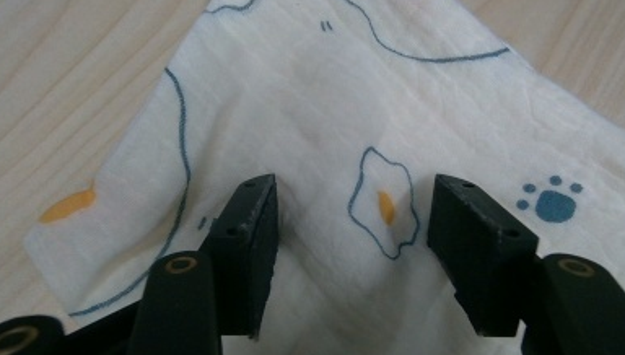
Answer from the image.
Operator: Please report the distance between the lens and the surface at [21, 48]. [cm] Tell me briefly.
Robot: Somewhere near 13.2 centimeters.
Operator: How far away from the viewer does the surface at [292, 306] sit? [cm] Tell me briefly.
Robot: Around 9.6 centimeters.
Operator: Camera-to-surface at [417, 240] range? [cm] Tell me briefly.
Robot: The surface at [417, 240] sits about 10.6 centimeters away.
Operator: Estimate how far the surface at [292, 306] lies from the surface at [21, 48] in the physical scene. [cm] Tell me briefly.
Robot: That's roughly 13.4 centimeters.
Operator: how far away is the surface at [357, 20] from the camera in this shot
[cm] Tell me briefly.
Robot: Depth: 12.8 centimeters.
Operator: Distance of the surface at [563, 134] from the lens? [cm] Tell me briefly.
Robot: Looks like 11.0 centimeters.
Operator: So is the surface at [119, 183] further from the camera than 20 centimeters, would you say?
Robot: nope
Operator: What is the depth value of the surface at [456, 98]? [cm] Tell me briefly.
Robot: I'd estimate 11.7 centimeters.
